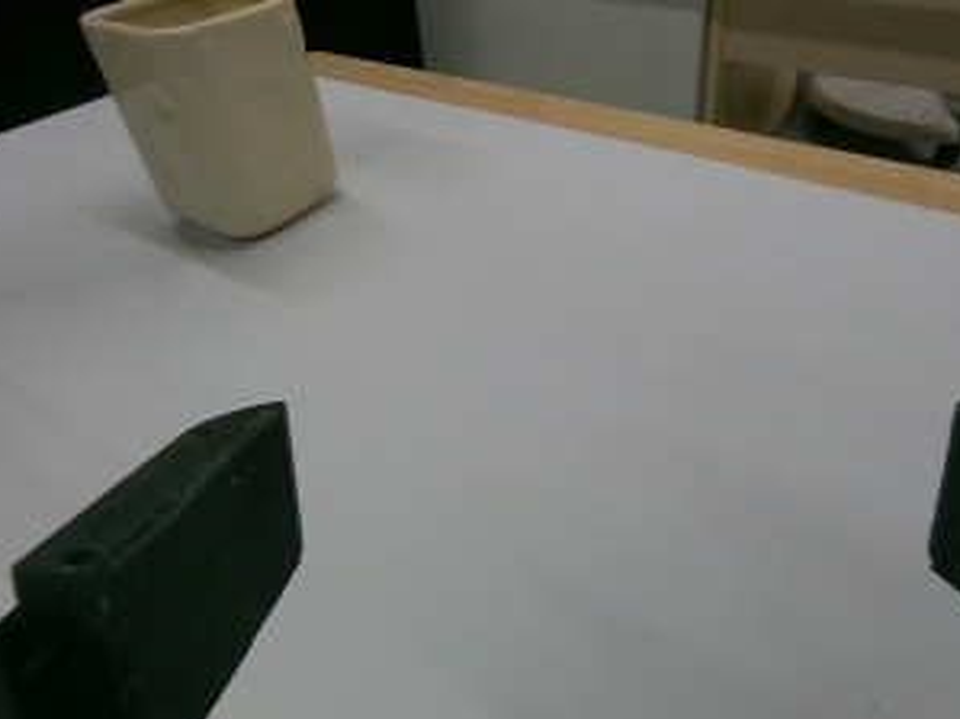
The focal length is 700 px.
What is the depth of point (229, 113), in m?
0.329
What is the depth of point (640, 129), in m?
0.502
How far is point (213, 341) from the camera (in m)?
0.310
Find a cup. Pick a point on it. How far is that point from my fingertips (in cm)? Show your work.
Where the fingertips would meet: pixel (606, 425), depth: about 11.2 cm
Cup: pixel (216, 113), depth: about 32.6 cm
Ahead = object depth - fingertip depth = 32.6 - 11.2 = 21.4 cm
Right of the fingertips: about -16.6 cm
Down from the fingertips: about -13.4 cm
Straight-line distance = sqrt(ahead^2 + right^2 + down^2) = sqrt(21.4^2 + (-16.6)^2 + (-13.4)^2) = 30.2 cm
